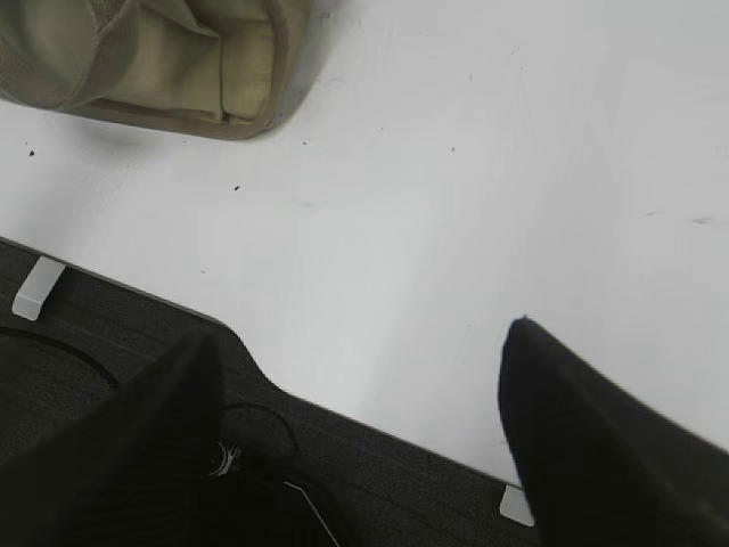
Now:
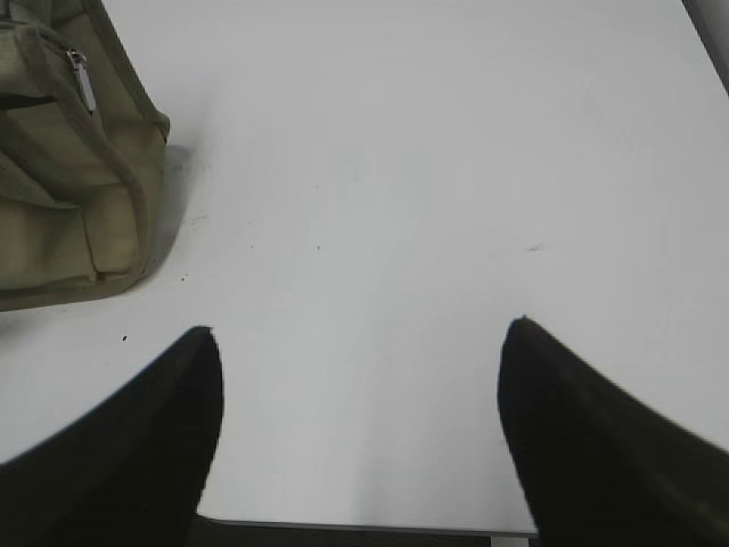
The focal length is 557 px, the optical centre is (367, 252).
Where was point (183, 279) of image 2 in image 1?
[305, 143]
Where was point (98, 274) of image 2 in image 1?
[224, 114]
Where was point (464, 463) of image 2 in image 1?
hidden
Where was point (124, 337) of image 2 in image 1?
[236, 188]
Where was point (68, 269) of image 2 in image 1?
[196, 101]
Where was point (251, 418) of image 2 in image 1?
[340, 308]
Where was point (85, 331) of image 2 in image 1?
[201, 169]
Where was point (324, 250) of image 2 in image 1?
[458, 153]
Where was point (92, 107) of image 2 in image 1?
out of view
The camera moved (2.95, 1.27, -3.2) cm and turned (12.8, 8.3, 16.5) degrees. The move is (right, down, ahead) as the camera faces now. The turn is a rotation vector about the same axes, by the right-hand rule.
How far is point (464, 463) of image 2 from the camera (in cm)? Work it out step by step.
In image 1: hidden, so can't triangulate
Depth by eye ≈ 32.1 cm
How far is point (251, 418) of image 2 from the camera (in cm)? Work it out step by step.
In image 1: (340, 308)
Lens distortion: small
With the camera's turn undone = (340, 308) rotated by (-12.8, -8.3, -16.5) degrees = (292, 457)
Shift in x = 292 - 251 = 41 px
Pixels from centre = 292 - 367 = -75 px
Depth = (focal length × move right - pixels from centre × move ahead) / shift = (557 × 2.95 - (-75) × (-3.2)) / 41 = (1643.15 - 240) / 41 = 1403.15 / 41 = 34.2 cm
